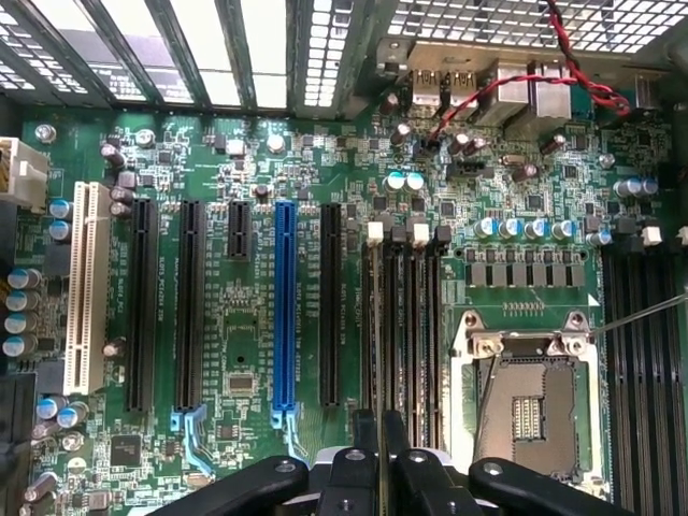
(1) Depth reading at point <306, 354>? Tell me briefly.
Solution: The camera sees point <306, 354> at a depth of 19.3 centimetres.
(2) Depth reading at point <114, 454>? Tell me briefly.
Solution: The camera sees point <114, 454> at a depth of 17.8 centimetres.
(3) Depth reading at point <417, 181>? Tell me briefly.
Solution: The camera sees point <417, 181> at a depth of 19.7 centimetres.
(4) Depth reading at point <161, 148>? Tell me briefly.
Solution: The camera sees point <161, 148> at a depth of 19.2 centimetres.
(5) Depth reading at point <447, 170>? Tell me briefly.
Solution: The camera sees point <447, 170> at a depth of 20.7 centimetres.
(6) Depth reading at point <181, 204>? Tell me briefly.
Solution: The camera sees point <181, 204> at a depth of 18.4 centimetres.
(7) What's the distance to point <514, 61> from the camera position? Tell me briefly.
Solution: From the lens, point <514, 61> is about 18.6 centimetres away.
